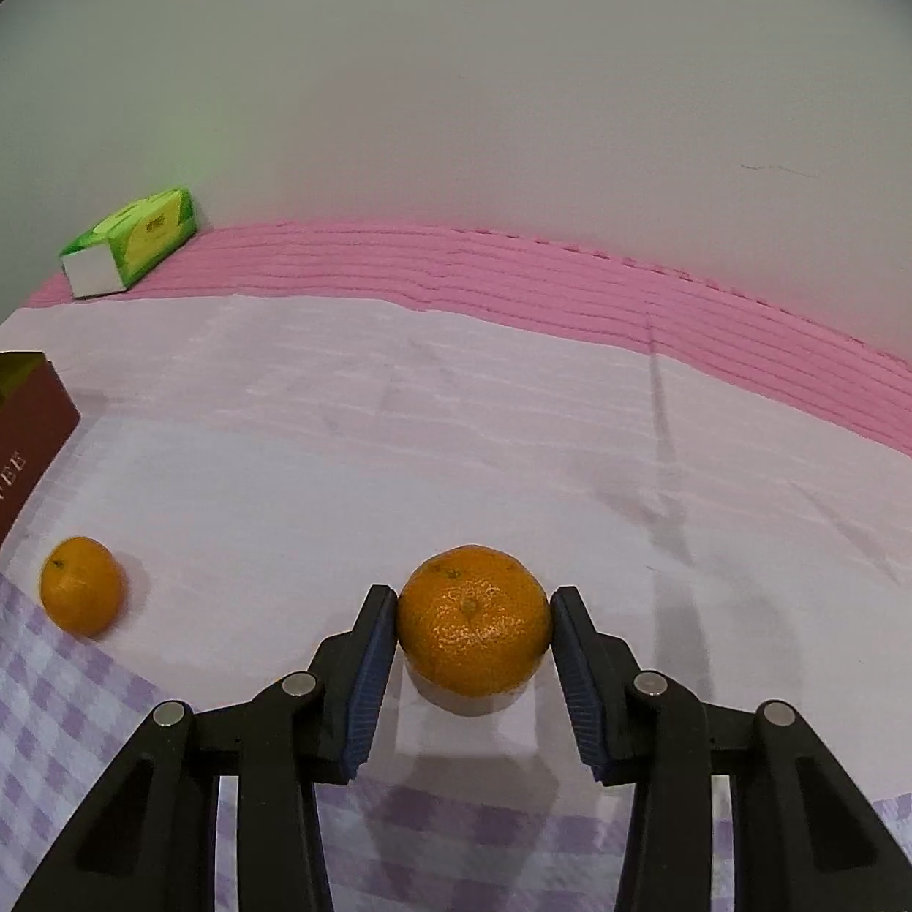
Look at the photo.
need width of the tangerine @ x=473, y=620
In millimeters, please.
40 millimeters
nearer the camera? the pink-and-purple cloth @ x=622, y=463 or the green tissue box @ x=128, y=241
the pink-and-purple cloth
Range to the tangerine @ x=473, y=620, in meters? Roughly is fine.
0.10 meters
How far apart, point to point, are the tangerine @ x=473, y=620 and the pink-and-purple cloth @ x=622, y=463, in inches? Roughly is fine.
5 inches
